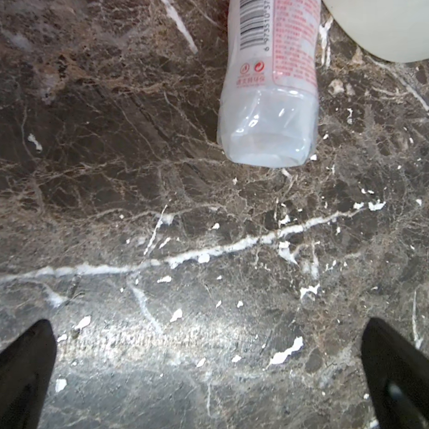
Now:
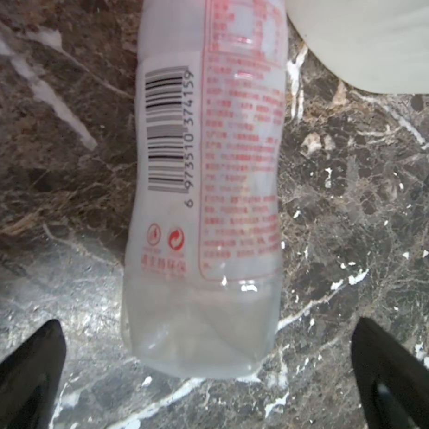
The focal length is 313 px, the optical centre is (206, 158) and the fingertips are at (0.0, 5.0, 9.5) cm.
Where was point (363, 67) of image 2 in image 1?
[372, 25]
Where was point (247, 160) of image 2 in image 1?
[299, 31]
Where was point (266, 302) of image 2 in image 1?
[310, 115]
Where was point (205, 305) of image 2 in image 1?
[276, 99]
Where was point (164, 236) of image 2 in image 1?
[252, 67]
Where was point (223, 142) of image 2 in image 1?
[286, 18]
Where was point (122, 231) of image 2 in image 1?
[208, 110]
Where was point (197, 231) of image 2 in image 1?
[271, 61]
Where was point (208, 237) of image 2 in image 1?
[277, 64]
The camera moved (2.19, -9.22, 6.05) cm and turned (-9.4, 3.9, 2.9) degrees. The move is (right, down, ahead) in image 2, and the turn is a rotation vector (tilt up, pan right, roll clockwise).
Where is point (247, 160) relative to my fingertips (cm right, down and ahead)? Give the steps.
In image 1: (299, 31)
Lens distortion: small
With the camera's turn undone = (299, 31) rotated by (9.4, -3.9, -2.9) degrees = (275, -35)
Shift in y = -35 - 160 = -195 px
Pixels from centre = -35 - 158 = -193 px
Depth = (focal length * move down - pixels from centre * move ahead) / shift = (313 * (-9.22) - (-193) * 6.05) / (-195) = (-2885.86 - (-1167.65)) / (-195) = -1718.21 / (-195) = 8.8 cm
Right of the camera = (x - centre x) * depth / focal length = (247 - 206) * 8.8 / 313 = 1.2 cm
Down from the camera = (y - centre y) * depth / focal length = (160 - 158) * 8.8 / 313 = 0.1 cm
From the fingertips = (right, down, depth) - fingertips = (1.2, 0.1, 8.8) - (0.0, 5.0, 9.5) = (1.2, -4.9, -0.7) cm
Between the fingers? no
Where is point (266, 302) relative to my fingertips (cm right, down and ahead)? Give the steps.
In image 1: (310, 115)
Lens distortion: small
With the camera's turn undone = (310, 115) rotated by (9.4, -3.9, -2.9) degrees = (287, 58)
Shift in y = 58 - 302 = -244 px
Pixels from centre = 58 - 158 = -100 px
Depth = (focal length * move down - pixels from centre * move ahead) / shift = (313 * (-9.22) - (-100) * 6.05) / (-244) = (-2885.86 - (-605)) / (-244) = -2280.86 / (-244) = 9.3 cm
Right of the camera: about 1.8 cm
Down from the camera: about 4.0 cm
From the fingertips = (right, down, depth) - fingertips = (1.8, 4.0, 9.3) - (0.0, 5.0, 9.5) = (1.8, -1.0, -0.2) cm
Between the fingers? yes
